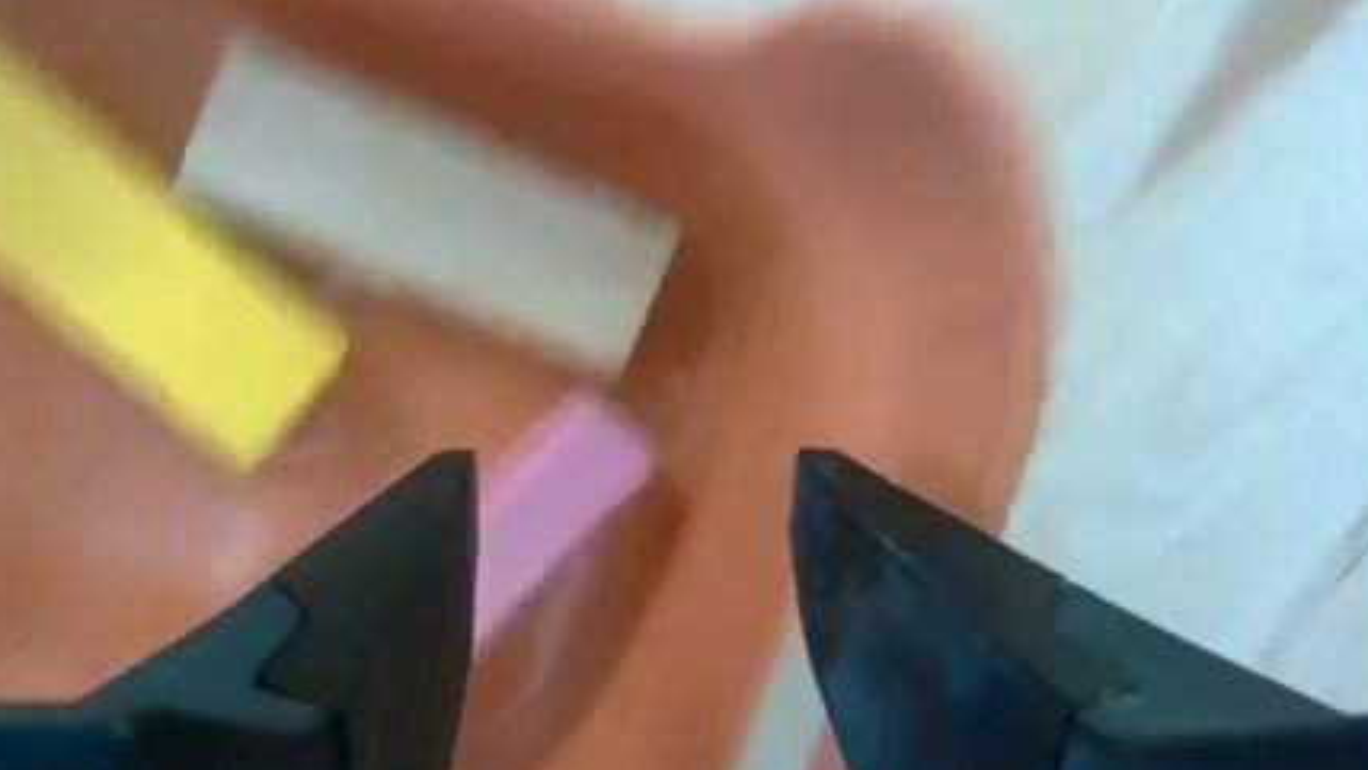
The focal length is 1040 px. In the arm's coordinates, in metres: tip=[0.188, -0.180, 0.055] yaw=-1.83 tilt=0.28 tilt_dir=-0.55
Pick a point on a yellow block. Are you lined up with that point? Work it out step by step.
Yellow block: at (1, 158)
Spot straight below the gripper: (577, 403)
Gap right in the picture ≈ -0.087 m
Gap up in the picture ≈ 0.041 m
Picture right, in the arm's axes = (cos(yaw), sin(yaw)) = (cos(-1.83), sin(-1.83)) = (-0.256, -0.967)
Picture up, in the arm's axes = (-sin(yaw), cos(yaw)) = (0.967, -0.256)
Move = gap right × picture right + gap up × picture up = -0.087 × (-0.256, -0.967) + 0.041 × (0.967, -0.256) = (0.062, 0.074) m
Target = tip + move = (0.188, -0.180) + (0.062, 0.074) = (0.250, -0.106) m
Distance to move = √(0.062² + 0.074²) = 0.097 m
Lined up (within 0.02 m)? 0.097 ≥ 0.02, so no
